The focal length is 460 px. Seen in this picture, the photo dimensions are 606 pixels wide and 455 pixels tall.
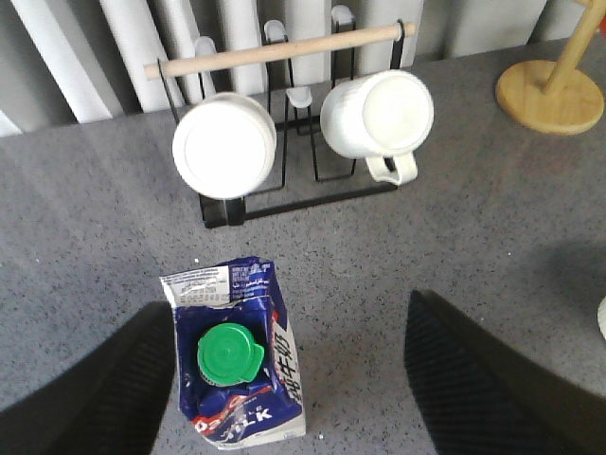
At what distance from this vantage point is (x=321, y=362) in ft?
1.452

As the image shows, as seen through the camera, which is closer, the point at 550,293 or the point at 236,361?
the point at 236,361

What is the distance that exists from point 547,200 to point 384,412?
30.5 centimetres

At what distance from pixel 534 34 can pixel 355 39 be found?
0.376 meters

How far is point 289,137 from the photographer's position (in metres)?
0.596

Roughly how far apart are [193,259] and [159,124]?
0.213m

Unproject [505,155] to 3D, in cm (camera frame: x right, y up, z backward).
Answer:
(24.8, 6.2, -57.4)

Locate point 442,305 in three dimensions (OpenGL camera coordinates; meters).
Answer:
(0.030, -0.022, -0.102)

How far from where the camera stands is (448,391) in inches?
3.59

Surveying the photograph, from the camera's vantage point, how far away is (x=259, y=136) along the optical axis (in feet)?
1.333

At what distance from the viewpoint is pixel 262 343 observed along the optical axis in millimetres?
259

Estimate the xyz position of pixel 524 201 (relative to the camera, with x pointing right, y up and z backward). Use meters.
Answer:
(0.253, 0.006, -0.536)

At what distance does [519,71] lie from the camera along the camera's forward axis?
639mm

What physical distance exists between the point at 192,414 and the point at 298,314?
0.225m

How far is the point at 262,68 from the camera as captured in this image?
23.78 inches

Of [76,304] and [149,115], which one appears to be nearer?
[76,304]

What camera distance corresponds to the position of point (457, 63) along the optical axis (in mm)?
672

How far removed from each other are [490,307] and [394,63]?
10.35 inches

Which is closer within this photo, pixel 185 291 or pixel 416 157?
pixel 185 291

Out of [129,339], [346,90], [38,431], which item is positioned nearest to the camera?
[38,431]

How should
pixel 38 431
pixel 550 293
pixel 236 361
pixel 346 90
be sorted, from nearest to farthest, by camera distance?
pixel 38 431 → pixel 236 361 → pixel 346 90 → pixel 550 293

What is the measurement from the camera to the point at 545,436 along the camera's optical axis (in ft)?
0.208

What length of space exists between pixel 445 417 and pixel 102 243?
49.4 centimetres
